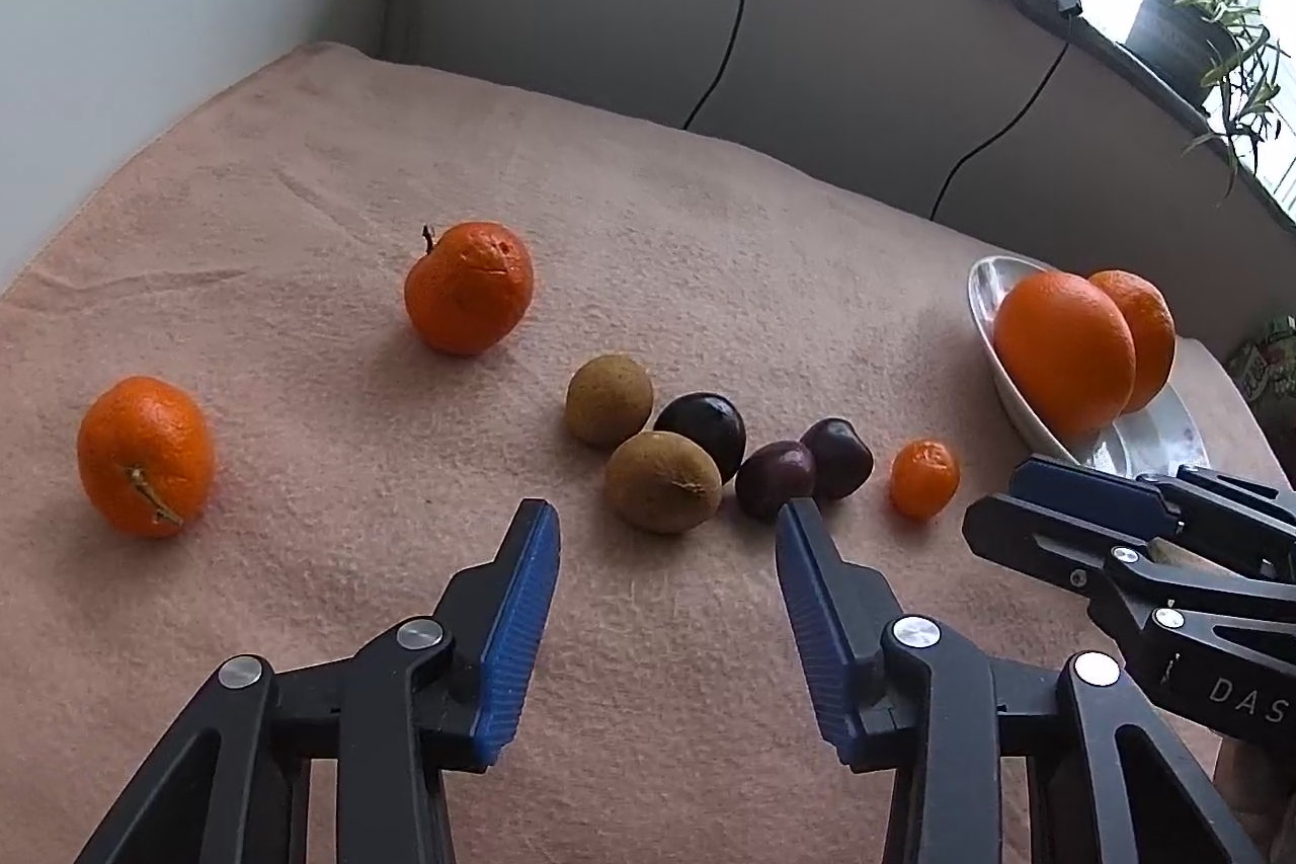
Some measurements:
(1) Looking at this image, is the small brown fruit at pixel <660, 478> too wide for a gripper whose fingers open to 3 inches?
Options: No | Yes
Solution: No
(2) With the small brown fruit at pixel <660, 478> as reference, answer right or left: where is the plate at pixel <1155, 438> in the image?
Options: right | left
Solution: right
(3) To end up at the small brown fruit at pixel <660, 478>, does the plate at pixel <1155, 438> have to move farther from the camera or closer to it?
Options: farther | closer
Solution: closer
